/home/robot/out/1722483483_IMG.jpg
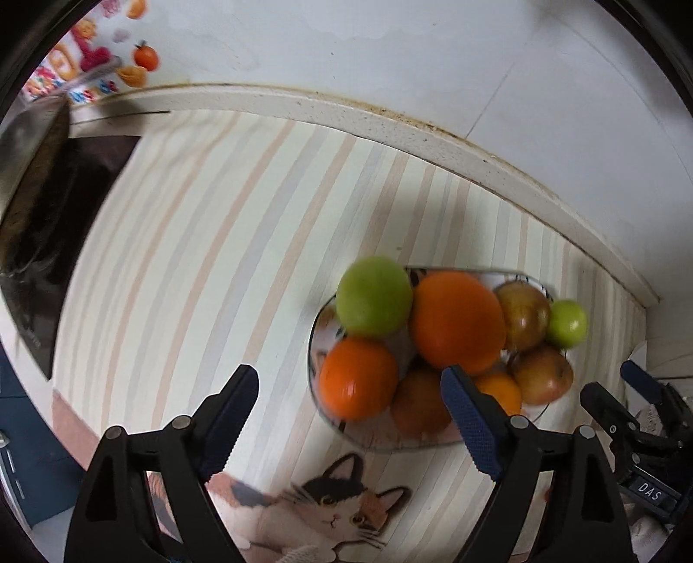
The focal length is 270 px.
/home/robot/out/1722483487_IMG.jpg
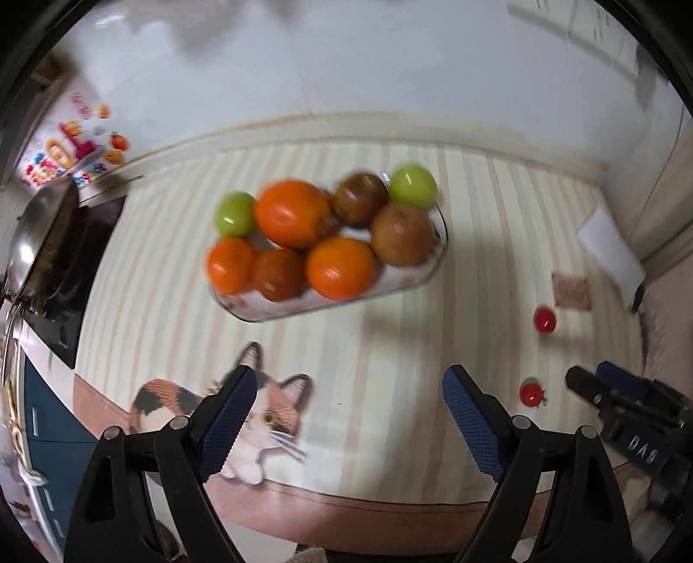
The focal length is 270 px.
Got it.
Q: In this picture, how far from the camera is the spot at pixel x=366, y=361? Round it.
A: 26 centimeters.
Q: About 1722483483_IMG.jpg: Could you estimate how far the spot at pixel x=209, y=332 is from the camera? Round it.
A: 23 centimeters.
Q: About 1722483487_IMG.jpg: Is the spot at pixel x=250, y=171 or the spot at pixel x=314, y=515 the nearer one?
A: The spot at pixel x=314, y=515.
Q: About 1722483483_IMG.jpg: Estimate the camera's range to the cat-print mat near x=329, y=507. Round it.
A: 20 centimeters.
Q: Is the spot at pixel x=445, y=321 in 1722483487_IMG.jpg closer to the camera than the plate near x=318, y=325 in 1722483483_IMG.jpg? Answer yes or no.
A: No.
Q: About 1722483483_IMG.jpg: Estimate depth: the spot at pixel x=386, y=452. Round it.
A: 22 centimeters.
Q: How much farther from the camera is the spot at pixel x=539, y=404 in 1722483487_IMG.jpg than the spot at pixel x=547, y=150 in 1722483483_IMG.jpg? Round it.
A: 3 centimeters.
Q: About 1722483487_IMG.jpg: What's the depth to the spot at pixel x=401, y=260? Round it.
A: 25 centimeters.
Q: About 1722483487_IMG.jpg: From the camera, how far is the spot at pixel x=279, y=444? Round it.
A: 24 centimeters.
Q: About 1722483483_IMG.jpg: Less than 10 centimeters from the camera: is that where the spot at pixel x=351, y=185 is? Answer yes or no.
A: No.
